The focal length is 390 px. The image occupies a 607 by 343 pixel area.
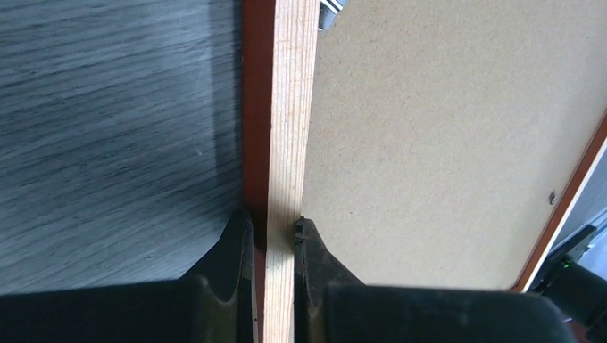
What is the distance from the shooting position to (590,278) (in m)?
0.478

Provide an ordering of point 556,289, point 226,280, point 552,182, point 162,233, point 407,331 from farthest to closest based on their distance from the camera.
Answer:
point 556,289 → point 552,182 → point 162,233 → point 226,280 → point 407,331

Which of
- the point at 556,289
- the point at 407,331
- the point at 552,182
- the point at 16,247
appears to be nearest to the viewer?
the point at 407,331

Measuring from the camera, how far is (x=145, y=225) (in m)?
0.127

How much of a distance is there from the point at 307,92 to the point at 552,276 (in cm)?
51.2

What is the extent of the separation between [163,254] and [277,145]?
0.195 ft

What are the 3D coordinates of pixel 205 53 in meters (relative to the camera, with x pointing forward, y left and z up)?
(0.112, 0.029, 0.035)

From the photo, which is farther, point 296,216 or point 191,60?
point 296,216

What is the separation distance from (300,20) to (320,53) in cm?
2.4

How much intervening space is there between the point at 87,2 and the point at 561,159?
33.4 cm

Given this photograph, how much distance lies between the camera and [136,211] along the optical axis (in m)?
0.122

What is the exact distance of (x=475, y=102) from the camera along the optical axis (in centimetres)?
19.8

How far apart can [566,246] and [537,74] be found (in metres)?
0.392

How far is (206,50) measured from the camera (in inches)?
4.38

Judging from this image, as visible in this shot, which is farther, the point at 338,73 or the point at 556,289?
the point at 556,289

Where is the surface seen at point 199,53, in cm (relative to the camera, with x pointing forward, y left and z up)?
(11.1, 3.0, 3.4)

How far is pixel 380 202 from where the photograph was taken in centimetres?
19.2

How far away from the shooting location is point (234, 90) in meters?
0.123

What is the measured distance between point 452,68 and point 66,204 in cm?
16.0

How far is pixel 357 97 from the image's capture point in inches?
5.92

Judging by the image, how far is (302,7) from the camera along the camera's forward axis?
0.350 ft

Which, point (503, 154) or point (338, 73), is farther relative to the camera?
point (503, 154)

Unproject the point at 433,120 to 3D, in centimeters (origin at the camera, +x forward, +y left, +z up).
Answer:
(18.5, -6.1, 2.4)
